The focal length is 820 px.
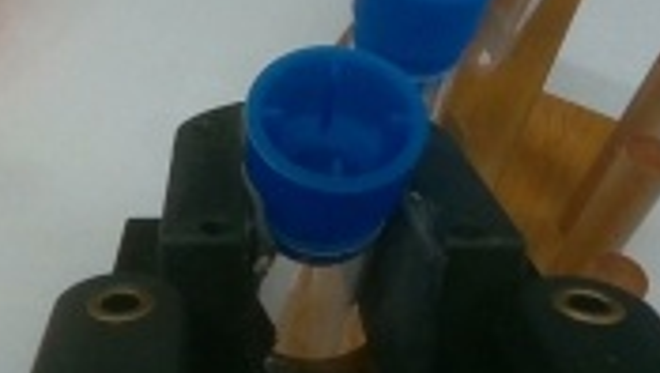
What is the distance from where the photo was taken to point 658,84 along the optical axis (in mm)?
173

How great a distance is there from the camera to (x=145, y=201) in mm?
222

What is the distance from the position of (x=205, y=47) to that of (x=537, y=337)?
210 millimetres

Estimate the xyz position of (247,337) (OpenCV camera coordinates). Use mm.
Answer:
(-8, 15, 80)

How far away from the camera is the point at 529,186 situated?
22.2cm

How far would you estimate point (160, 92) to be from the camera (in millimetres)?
249

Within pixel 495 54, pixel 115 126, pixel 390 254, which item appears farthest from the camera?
pixel 115 126

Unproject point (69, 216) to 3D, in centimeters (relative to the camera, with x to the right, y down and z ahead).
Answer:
(-7.1, 0.8, 21.6)

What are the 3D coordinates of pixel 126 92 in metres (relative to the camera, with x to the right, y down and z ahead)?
(-0.063, -0.029, 0.247)

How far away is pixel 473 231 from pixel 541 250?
13.6 centimetres

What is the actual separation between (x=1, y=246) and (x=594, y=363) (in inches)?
6.89

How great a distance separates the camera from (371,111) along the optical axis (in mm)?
84

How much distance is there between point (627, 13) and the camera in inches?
11.82

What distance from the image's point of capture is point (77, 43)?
0.258 m

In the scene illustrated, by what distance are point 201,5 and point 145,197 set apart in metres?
0.085

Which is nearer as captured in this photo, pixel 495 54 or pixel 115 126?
pixel 495 54

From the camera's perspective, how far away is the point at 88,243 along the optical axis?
0.212 metres

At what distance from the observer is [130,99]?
0.246m

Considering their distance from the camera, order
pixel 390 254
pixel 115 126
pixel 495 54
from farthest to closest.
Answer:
pixel 115 126
pixel 495 54
pixel 390 254

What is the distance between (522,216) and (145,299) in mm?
158

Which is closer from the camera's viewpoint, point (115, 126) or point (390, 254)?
point (390, 254)
